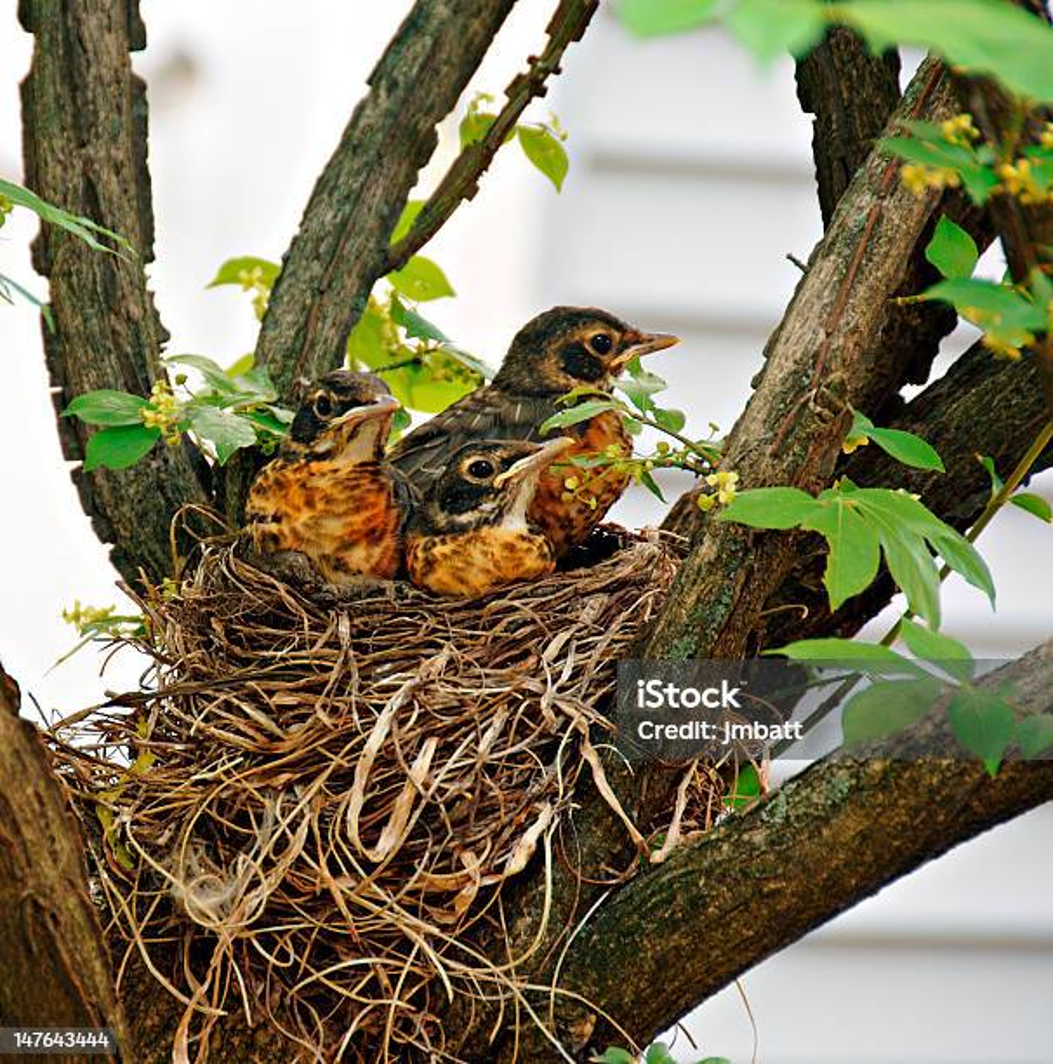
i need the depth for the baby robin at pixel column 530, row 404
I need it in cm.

61.7cm

